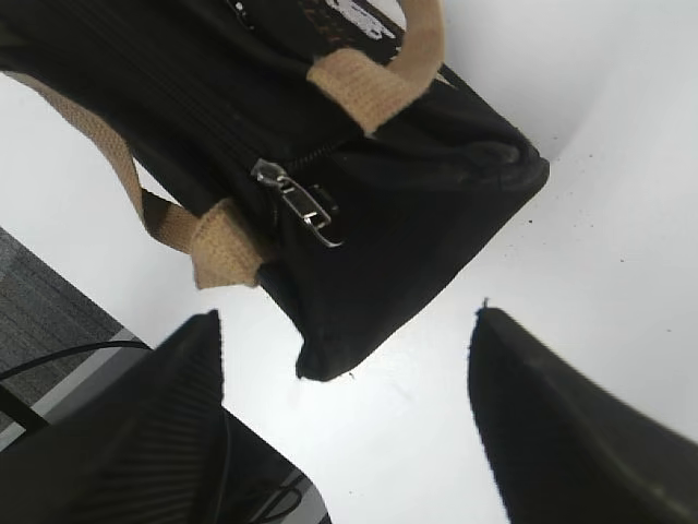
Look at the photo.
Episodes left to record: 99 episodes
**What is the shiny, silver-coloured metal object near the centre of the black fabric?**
It is a zipper pull.

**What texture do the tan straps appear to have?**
The tan straps appear to have a coarse, woven texture.

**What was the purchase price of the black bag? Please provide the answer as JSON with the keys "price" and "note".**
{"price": null, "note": "The purchase price cannot be determined from the photo."}

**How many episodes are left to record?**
99 episodes

**Say the depth of the zipper @ <296, 201>. Measure in mm.**
174 millimeters

**Find the depth of the point at <615, 313>. Measure in mm.**
312 millimeters

